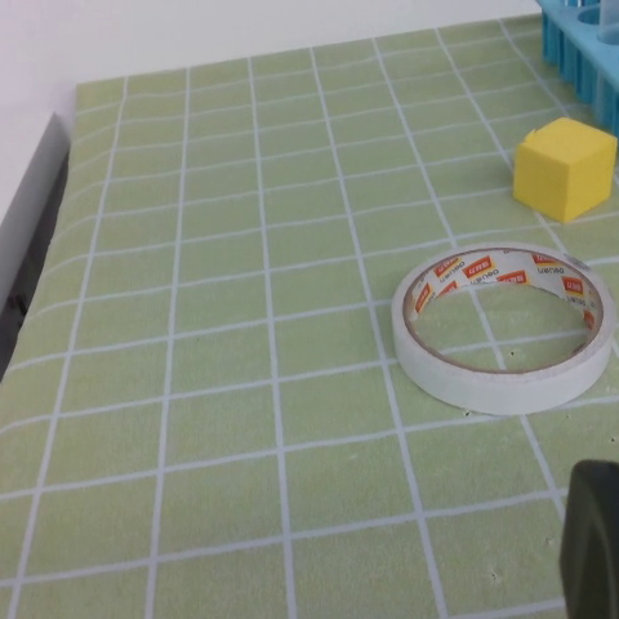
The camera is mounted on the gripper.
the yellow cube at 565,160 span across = 5.5 centimeters
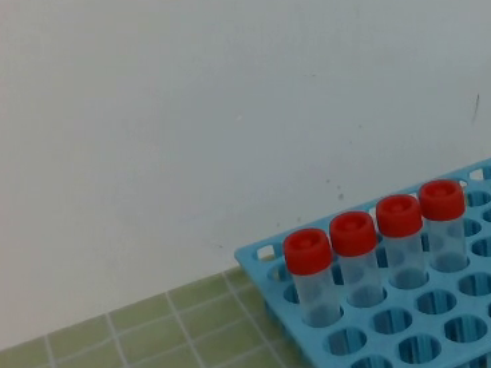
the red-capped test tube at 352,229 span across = 2.5 centimeters
